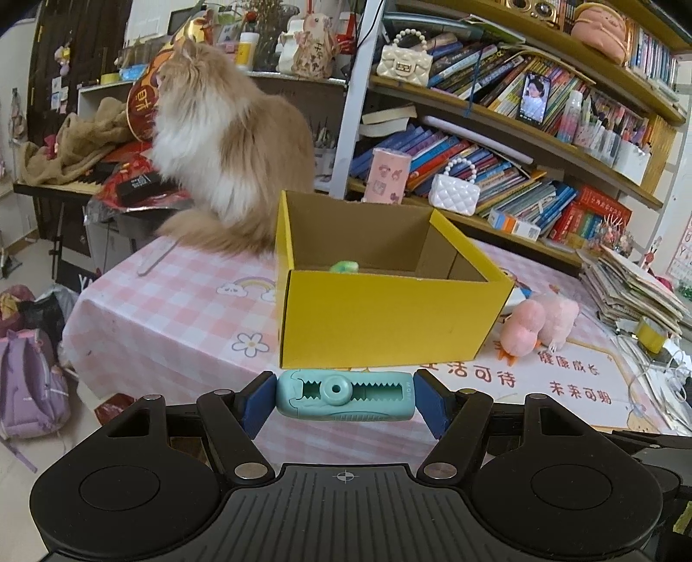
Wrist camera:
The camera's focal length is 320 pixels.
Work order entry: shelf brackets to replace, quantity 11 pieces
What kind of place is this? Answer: A cluttered room in a home
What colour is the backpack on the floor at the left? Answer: Purple
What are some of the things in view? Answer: A fluffy cat, an open box, shelves of books, small white handbags, a backpack and a gripper holding a small plastic object.
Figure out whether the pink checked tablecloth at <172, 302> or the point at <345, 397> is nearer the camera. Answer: The point at <345, 397>
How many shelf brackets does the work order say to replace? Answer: 11 pieces
